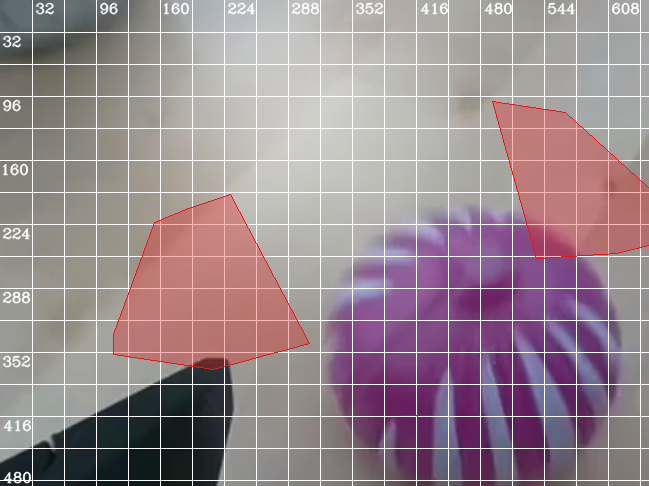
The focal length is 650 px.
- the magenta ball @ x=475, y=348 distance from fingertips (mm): 10
